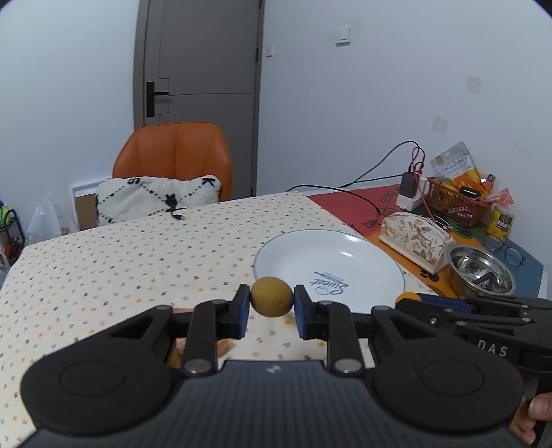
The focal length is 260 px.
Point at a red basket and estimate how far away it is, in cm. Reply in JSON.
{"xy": [459, 207], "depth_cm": 60.4}
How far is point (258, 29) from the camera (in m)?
1.456
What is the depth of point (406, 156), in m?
0.871
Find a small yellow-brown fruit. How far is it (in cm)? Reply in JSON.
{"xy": [271, 293], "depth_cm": 14.0}
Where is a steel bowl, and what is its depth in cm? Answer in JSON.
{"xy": [470, 263], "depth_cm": 36.7}
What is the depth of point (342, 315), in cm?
9.3
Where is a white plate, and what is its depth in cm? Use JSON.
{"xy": [338, 266], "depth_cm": 39.6}
